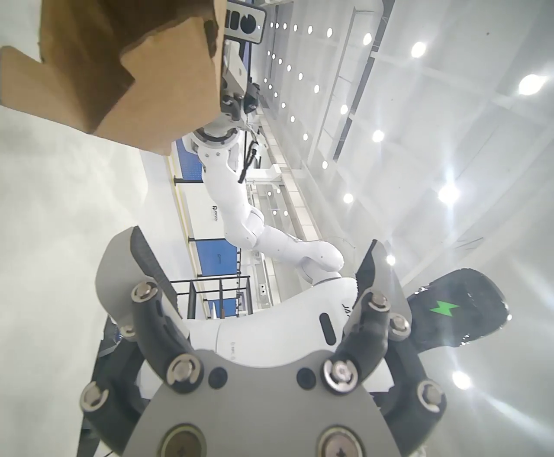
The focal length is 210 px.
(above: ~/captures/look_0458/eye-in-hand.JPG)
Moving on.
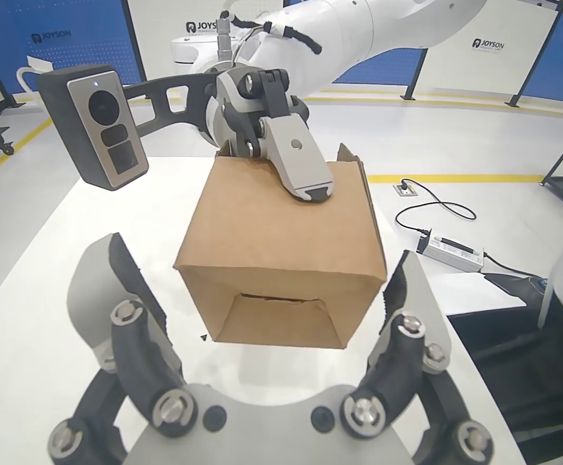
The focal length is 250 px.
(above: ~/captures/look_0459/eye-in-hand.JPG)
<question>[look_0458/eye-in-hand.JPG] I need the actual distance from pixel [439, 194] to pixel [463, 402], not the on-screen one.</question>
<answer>3.57 metres</answer>
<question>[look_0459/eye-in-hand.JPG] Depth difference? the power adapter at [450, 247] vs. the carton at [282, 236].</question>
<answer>1.09 metres</answer>
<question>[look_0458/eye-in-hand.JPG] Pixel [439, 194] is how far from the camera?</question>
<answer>3.66 metres</answer>
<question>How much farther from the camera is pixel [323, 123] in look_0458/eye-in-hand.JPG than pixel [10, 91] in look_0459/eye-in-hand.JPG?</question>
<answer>3.63 metres</answer>
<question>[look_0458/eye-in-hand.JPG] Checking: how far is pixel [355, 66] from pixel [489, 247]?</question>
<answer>4.68 metres</answer>
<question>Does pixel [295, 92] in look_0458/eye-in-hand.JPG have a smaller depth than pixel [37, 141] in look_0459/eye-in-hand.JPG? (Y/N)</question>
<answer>N</answer>
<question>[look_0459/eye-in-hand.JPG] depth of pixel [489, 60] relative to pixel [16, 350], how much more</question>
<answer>2.47 metres</answer>
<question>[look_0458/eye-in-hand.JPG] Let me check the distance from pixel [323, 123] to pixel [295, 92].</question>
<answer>1.82 metres</answer>
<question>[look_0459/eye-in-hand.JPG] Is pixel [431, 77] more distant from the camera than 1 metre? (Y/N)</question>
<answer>Y</answer>
